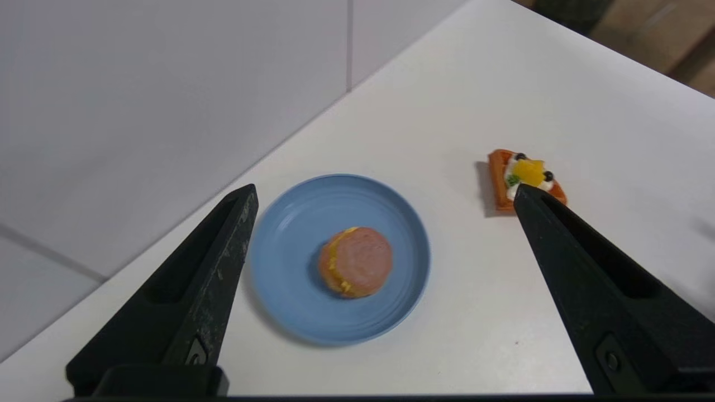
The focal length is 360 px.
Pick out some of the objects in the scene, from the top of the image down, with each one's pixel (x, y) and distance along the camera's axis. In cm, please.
blue plate: [286, 243]; 42.3 cm
round brown toy food: [356, 262]; 36.8 cm

